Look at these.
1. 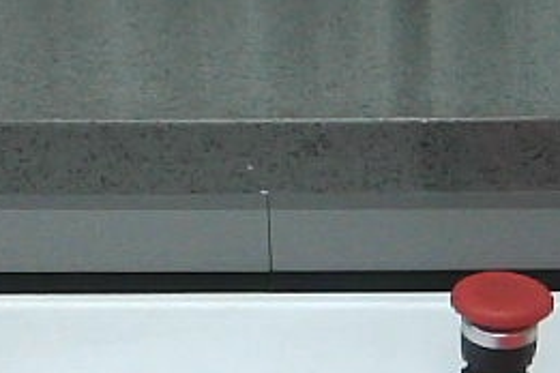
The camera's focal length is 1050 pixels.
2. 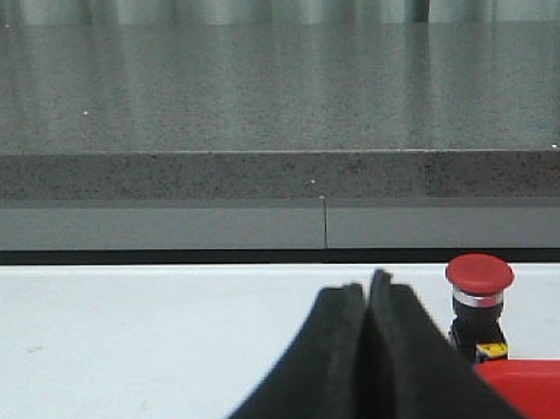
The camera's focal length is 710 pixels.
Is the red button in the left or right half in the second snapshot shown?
right

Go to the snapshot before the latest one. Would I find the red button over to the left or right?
right

